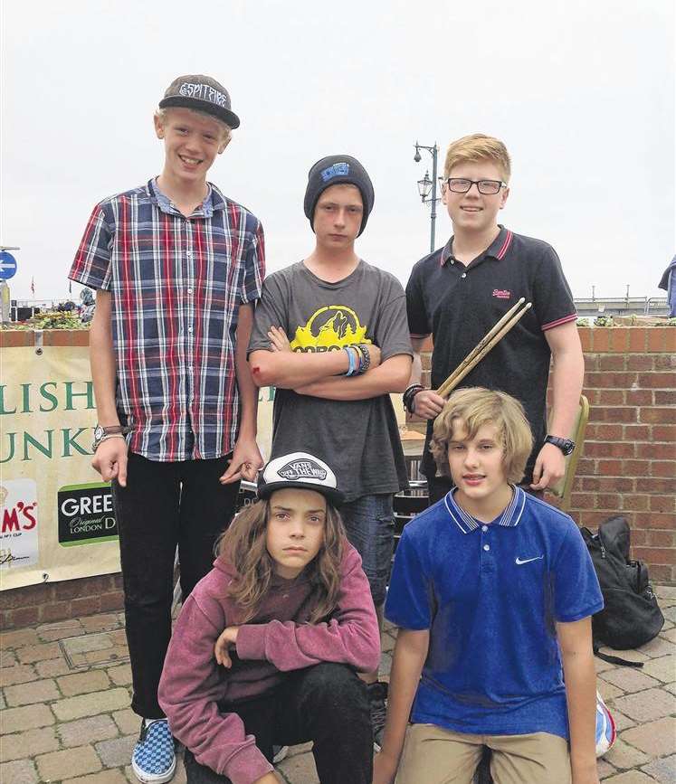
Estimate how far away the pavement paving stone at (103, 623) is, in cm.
438.7
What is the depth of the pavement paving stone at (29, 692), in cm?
353.1
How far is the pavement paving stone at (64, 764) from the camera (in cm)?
296.9
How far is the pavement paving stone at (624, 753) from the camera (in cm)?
302.0
